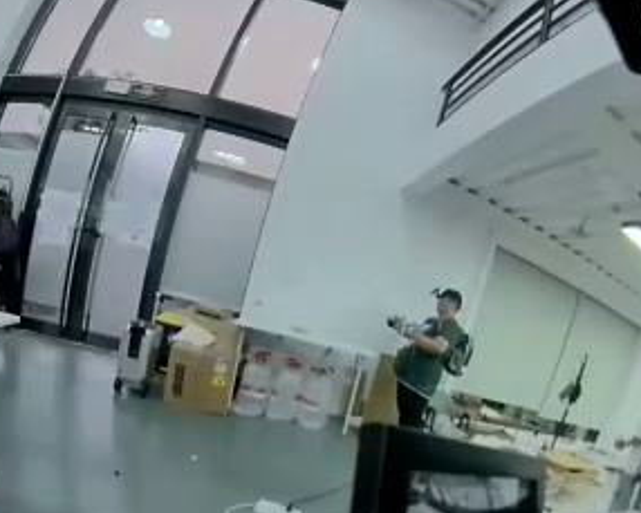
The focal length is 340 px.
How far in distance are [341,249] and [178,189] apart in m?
1.759

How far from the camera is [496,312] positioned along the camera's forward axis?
3.658m

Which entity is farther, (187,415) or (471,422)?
(471,422)

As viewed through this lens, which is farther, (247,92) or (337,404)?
(247,92)

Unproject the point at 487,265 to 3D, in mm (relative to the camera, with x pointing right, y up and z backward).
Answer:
(1825, -19, -3546)

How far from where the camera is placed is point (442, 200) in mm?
3549

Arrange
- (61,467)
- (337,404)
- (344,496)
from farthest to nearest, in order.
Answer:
(337,404)
(344,496)
(61,467)

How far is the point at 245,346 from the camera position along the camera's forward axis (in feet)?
9.401

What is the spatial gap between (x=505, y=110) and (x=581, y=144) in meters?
0.655

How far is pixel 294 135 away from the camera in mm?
3444

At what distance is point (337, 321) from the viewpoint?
3286 millimetres

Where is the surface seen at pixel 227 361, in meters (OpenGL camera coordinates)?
(-0.726, -0.765, -2.483)

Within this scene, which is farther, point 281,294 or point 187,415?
point 281,294

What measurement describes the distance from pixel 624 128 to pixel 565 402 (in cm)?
387.0

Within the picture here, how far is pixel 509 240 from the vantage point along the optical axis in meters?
3.625

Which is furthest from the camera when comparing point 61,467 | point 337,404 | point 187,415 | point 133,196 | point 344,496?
point 133,196

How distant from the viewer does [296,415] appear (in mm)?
2611

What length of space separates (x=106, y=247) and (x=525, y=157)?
391.8cm

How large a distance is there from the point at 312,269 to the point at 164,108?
90.37 inches

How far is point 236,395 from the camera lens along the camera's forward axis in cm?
264.4

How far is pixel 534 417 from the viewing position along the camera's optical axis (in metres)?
3.613

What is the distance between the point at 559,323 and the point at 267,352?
3.725 meters

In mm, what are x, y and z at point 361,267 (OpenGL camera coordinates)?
(404, -102, -3380)
